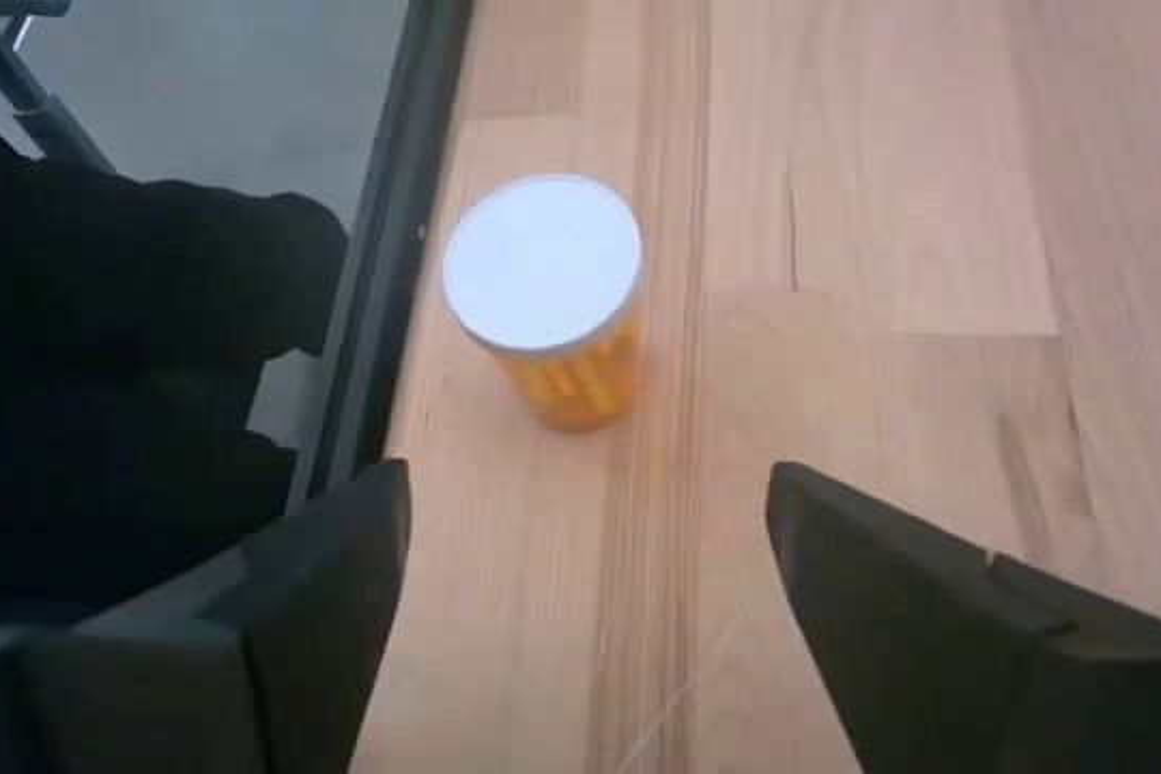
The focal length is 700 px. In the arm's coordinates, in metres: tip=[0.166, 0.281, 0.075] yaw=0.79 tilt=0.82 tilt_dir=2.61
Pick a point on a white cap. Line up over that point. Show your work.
White cap: pixel (545, 246)
Spot straight below the gripper: (650, 586)
Offset right in the picture: about -0.014 m
Offset up in the picture: about 0.068 m
Picture right, in the arm's axes = (cos(yaw), sin(yaw)) = (cos(0.79), sin(0.79)) = (0.704, 0.710)
Picture up, in the arm's axes = (-sin(yaw), cos(yaw)) = (-0.710, 0.704)
Move = offset right * picture right + offset up * picture up = -0.014 * (0.704, 0.710) + 0.068 * (-0.710, 0.704) = (-0.058, 0.038) m
New position = tip + move = (0.166, 0.281) + (-0.058, 0.038) = (0.108, 0.319) m
Length of the move = sqrt((-0.058)^2 + 0.038^2) = 0.069 m
Lined up already (within 0.02 m)? 0.069 >= 0.02, so no
